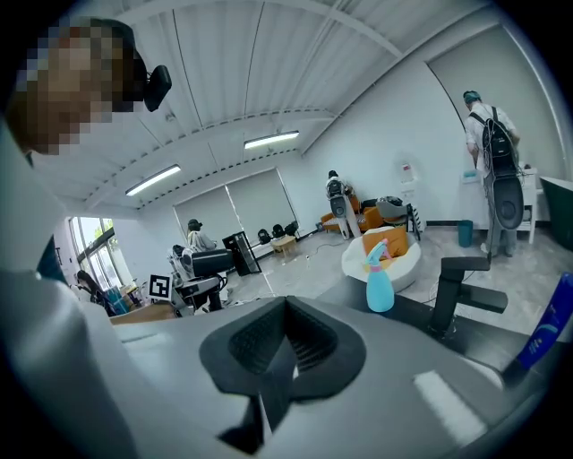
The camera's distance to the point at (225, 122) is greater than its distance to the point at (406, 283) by 0.82 m.
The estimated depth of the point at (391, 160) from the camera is 2.04 m.
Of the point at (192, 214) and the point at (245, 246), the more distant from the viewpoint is the point at (192, 214).
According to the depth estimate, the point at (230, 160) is 3.36 m from the camera.
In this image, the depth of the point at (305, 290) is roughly 1.84 m.
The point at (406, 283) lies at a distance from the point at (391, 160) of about 2.25 m.
